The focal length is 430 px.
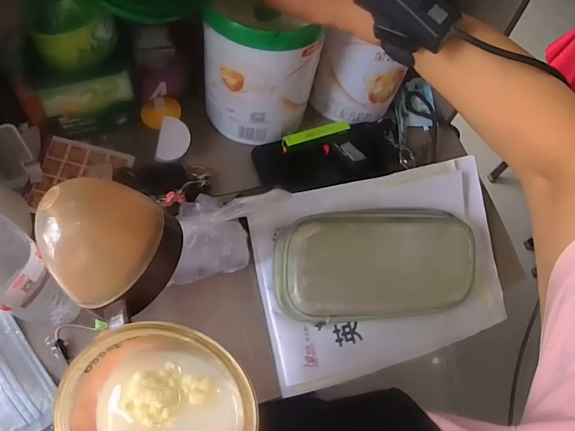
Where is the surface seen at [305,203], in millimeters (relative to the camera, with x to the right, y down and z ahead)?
(18, -12, 442)

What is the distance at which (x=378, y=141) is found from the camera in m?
0.51

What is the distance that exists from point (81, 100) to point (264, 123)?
8.02 inches

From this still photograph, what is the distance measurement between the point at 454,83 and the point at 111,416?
28.3cm

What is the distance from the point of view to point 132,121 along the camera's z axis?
1.565 ft

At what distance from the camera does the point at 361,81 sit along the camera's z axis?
0.46 m

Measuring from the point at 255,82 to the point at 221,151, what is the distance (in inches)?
4.62

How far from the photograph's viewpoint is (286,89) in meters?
0.42

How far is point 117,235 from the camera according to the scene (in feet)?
0.72

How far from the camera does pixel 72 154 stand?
45.5cm

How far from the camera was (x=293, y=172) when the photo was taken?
0.48 m

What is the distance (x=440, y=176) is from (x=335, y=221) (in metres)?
0.16

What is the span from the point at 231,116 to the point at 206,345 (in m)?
0.35

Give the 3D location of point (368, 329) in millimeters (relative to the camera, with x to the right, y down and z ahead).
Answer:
(89, 121, 443)

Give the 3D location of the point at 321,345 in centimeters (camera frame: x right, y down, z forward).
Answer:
(3.9, 13.0, 42.3)

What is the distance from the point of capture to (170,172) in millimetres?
466

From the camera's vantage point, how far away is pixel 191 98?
490mm
